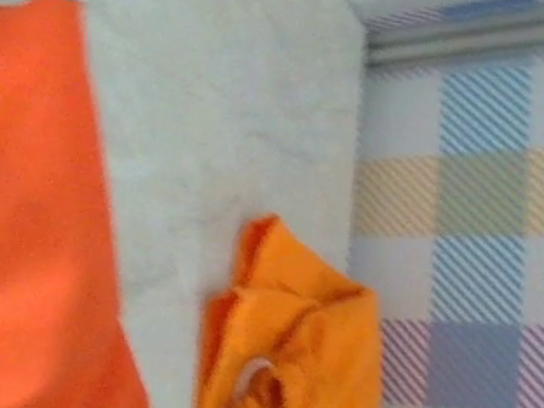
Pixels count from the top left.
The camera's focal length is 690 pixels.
In this picture, how far from the camera is the spot at (164, 105)? I need it in cm. Round it. Format: JSON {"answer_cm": 42}
Tell me whether the spot at (89, 124) is closer to the camera than the spot at (292, 175). Format: JSON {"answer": true}
What is the distance between the camera and the spot at (529, 379)? I need it in cm. Round it. Format: JSON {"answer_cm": 65}
